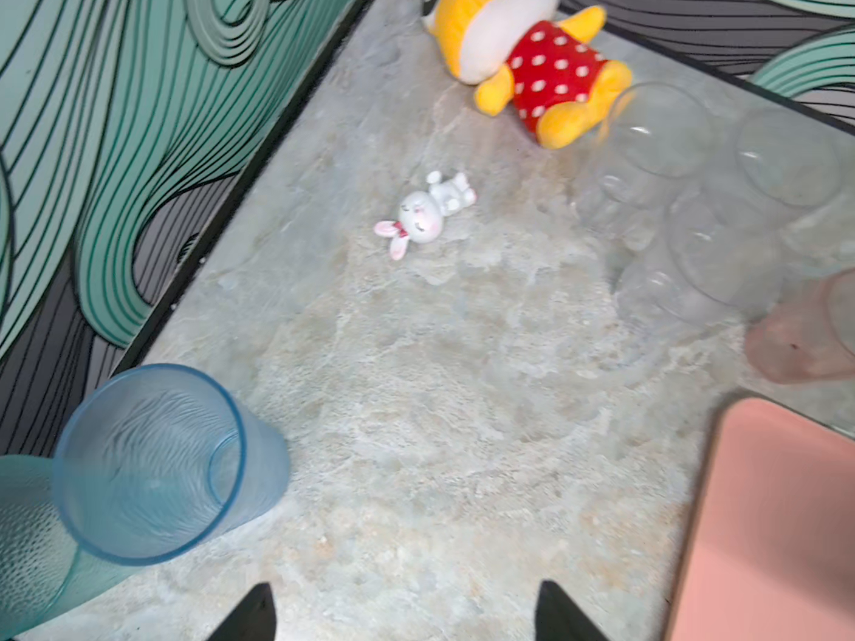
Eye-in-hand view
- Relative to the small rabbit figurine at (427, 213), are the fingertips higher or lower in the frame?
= lower
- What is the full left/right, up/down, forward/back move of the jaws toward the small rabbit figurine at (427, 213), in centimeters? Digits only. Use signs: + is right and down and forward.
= [+2.3, -4.0, +29.8]
